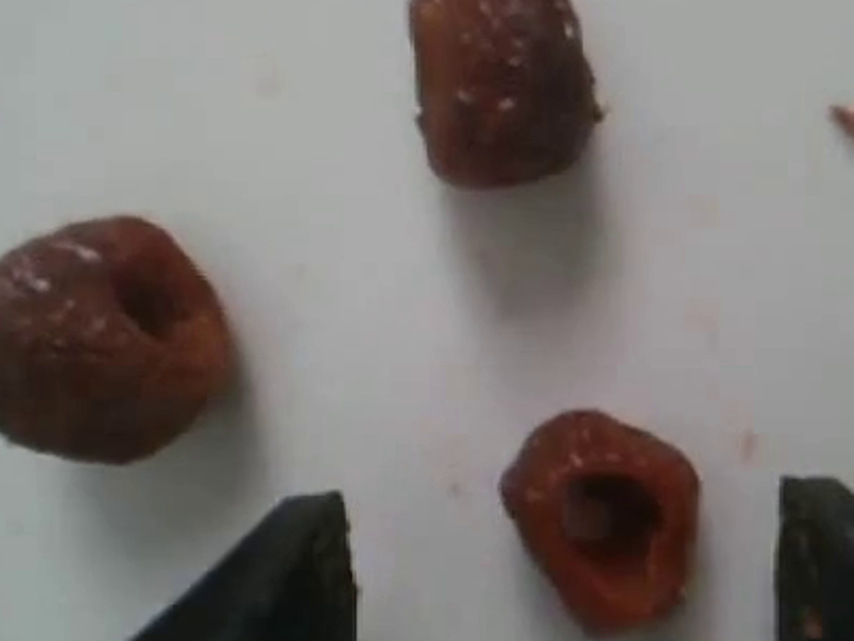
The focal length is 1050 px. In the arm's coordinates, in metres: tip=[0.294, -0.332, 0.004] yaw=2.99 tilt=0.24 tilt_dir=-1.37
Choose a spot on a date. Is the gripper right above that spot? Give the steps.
Date: pixel (607, 516)
Where the gripper would land: (561, 552)
Gap right in the image ~ 0.005 m
Gap up in the image ~ 0.002 m
Image right, in the arm's axes = (cos(yaw), sin(yaw)) = (cos(2.99), sin(2.99)) = (-0.989, 0.151)
Image up, in the arm's axes = (-sin(yaw), cos(yaw)) = (-0.151, -0.989)
Move = gap right * image right + gap up * image up = 0.005 * (-0.989, 0.151) + 0.002 * (-0.151, -0.989) = (-0.005, -0.001) m
Goal = tip + move = (0.294, -0.332) + (-0.005, -0.001) = (0.289, -0.333) m
Distance to move = sqrt((-0.005)**2 + (-0.001)**2) = 0.005 m
Lined up (within 0.02 m)? 0.005 < 0.02, so yes
